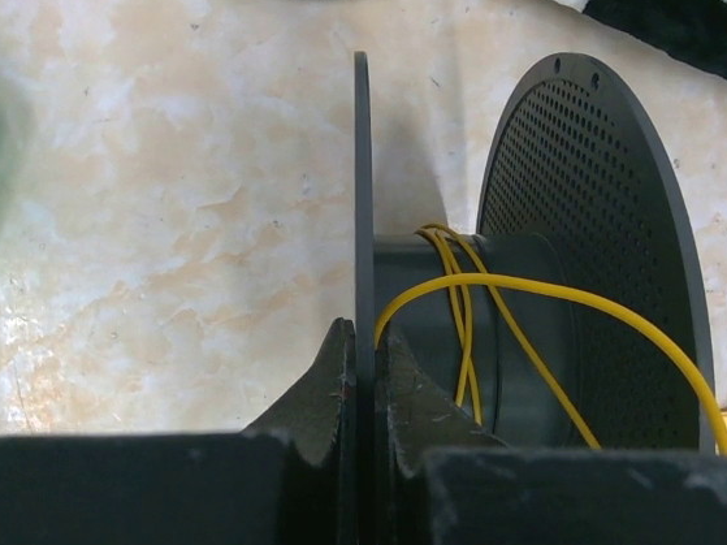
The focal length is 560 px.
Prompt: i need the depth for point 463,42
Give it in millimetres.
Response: Around 308 millimetres

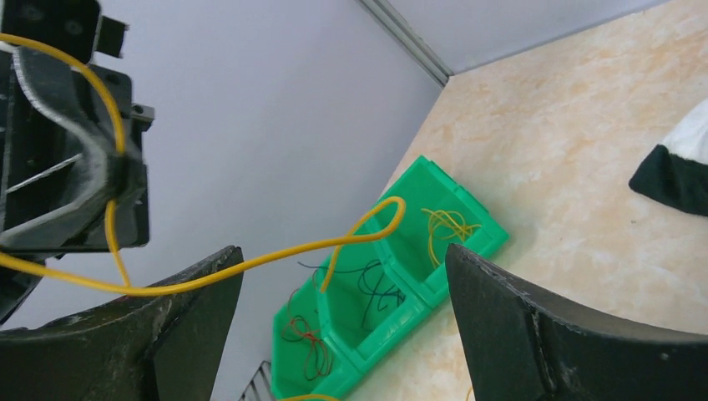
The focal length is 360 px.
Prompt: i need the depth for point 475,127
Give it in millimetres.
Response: Around 605 millimetres

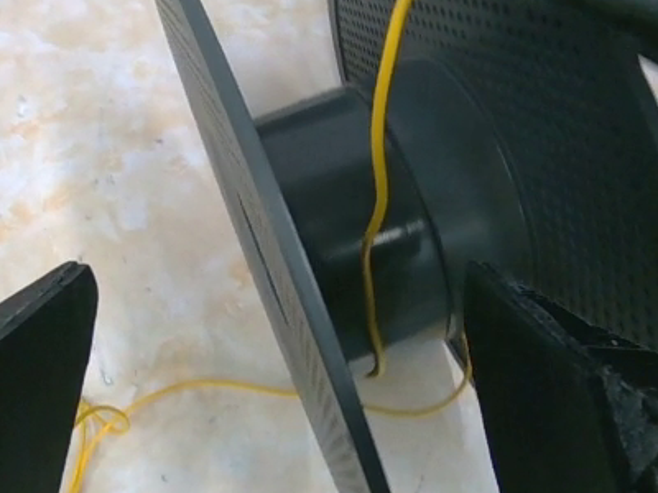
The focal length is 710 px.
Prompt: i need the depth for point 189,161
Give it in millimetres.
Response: Around 319 millimetres

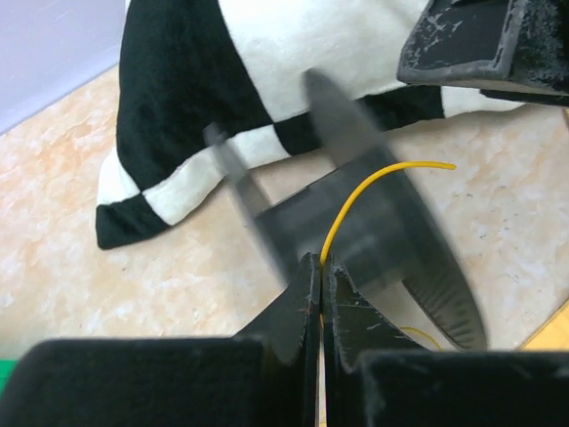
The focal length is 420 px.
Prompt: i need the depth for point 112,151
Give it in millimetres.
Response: Around 440 millimetres

